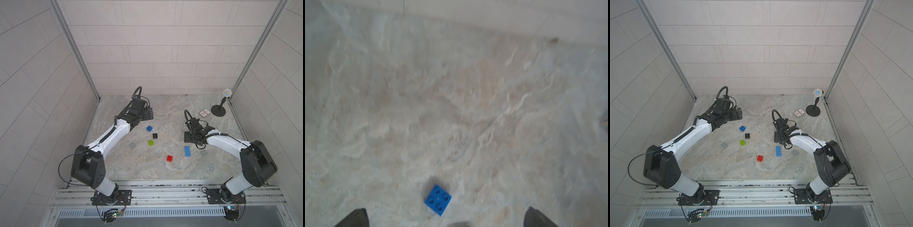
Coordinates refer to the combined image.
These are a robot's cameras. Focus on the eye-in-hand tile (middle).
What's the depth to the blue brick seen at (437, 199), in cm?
25.4 cm.

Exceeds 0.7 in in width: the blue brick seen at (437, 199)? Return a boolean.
True

